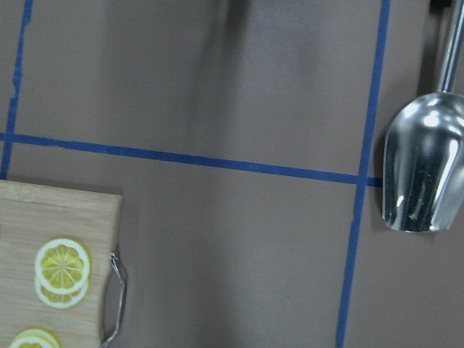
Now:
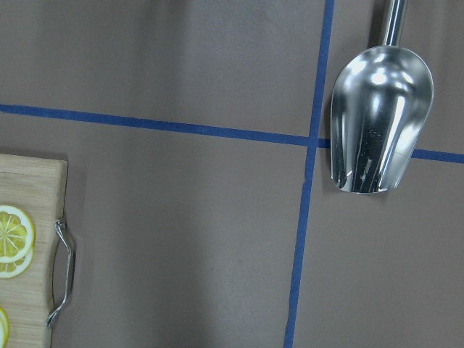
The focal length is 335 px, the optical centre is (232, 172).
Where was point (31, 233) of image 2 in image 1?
[88, 265]
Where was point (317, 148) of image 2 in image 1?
[367, 187]
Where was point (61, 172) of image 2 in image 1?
[117, 207]
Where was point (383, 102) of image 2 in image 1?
[435, 144]
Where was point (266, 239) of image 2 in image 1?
[314, 276]
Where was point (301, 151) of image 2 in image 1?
[350, 189]
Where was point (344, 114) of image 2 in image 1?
[396, 156]
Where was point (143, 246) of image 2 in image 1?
[193, 280]
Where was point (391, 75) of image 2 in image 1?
[445, 118]
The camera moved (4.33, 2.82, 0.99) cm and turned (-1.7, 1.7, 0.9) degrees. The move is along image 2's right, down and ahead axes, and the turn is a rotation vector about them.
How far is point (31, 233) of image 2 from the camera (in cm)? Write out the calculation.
In image 1: (88, 265)
Lens distortion: small
With the camera's turn undone = (88, 265) rotated by (1.7, -1.7, -0.9) degrees = (79, 258)
Parallax in x = 79 - 31 = 48 px
Pixels from centre = 79 - 232 = -153 px
Depth = (focal length × move right - pixels from centre × move ahead) / parallax = (335 × 4.33 - (-153) × 0.99) / 48 = (1450.55 - (-151.47)) / 48 = 1602.02 / 48 = 33.4 cm
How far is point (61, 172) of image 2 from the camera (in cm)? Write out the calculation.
In image 1: (117, 207)
Lens distortion: small
With the camera's turn undone = (117, 207) rotated by (1.7, -1.7, -0.9) degrees = (107, 199)
Parallax in x = 107 - 61 = 46 px
Pixels from centre = 107 - 232 = -125 px
Depth = (focal length × move right - pixels from centre × move ahead) / parallax = (335 × 4.33 - (-125) × 0.99) / 46 = (1450.55 - (-123.75)) / 46 = 1574.3 / 46 = 34.2 cm
